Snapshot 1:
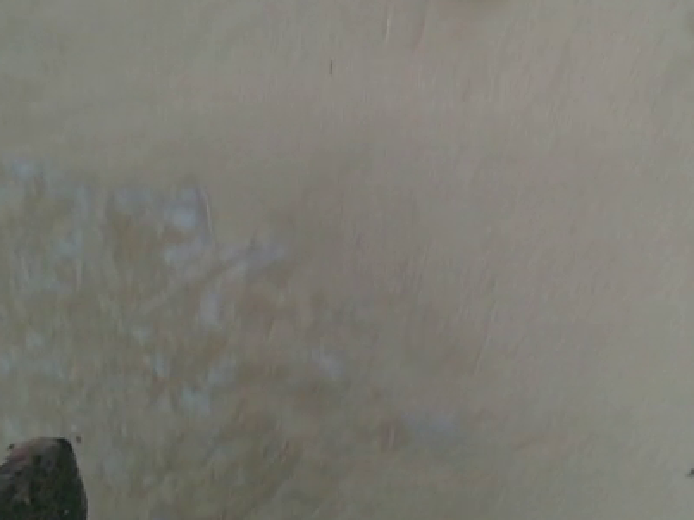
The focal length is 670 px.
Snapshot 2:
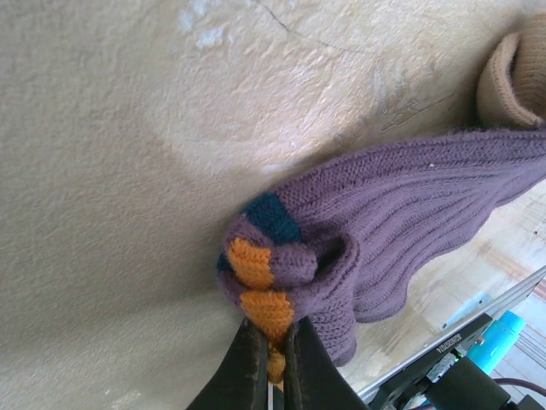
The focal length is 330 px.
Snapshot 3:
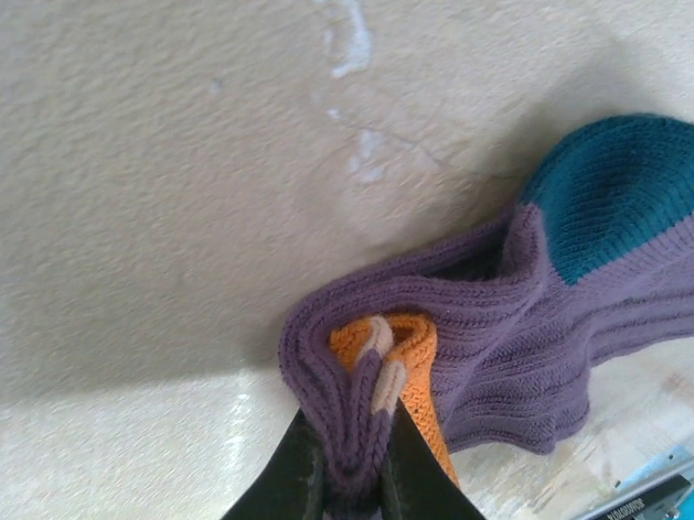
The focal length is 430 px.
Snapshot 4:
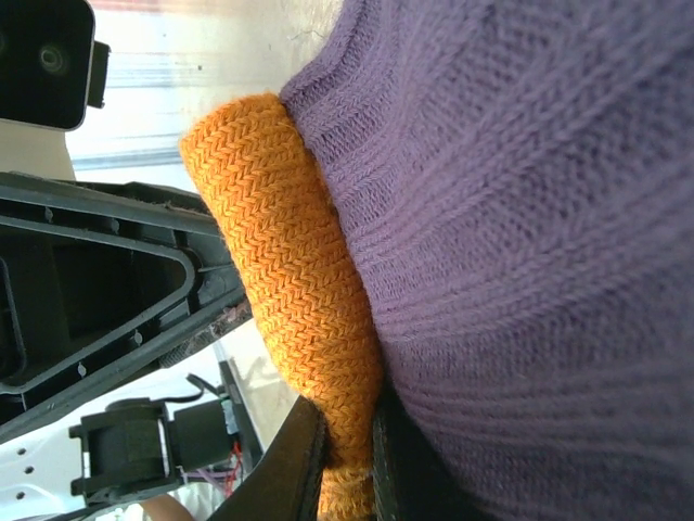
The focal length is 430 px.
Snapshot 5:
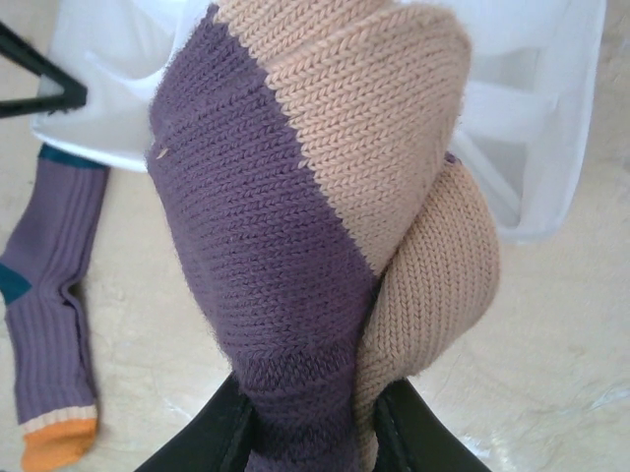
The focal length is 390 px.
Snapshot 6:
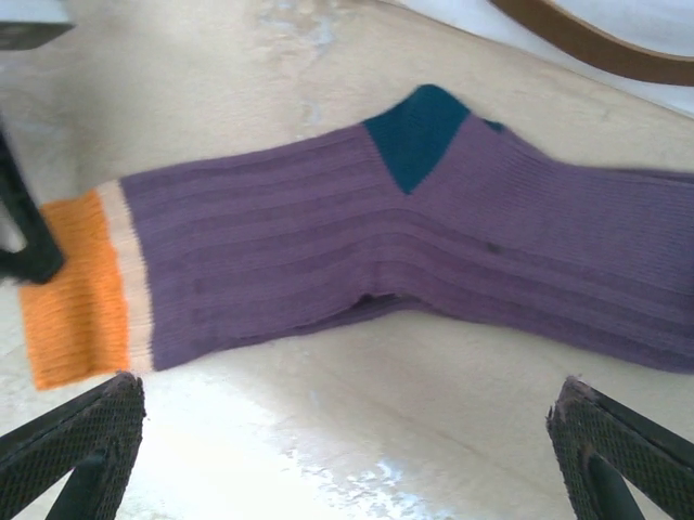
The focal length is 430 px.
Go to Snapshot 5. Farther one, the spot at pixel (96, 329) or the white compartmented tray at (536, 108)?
spot at pixel (96, 329)
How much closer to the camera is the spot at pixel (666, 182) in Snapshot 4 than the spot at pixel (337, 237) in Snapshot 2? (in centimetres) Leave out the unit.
5.3
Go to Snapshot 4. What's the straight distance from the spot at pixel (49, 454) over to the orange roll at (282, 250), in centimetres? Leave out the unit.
42.6
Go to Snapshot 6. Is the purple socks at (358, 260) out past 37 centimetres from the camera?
no
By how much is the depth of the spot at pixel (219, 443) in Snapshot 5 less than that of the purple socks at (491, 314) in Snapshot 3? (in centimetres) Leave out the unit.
3.7
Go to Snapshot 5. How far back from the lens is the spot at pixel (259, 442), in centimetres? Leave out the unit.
6.9
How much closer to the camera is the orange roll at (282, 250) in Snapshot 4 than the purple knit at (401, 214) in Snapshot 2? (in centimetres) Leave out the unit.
2.9
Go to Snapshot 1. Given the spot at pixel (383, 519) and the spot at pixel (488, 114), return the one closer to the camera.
spot at pixel (383, 519)
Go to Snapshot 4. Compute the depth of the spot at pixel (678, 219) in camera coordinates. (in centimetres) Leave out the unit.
3.7
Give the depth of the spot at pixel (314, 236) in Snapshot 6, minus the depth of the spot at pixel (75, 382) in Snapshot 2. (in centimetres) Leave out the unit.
10.8
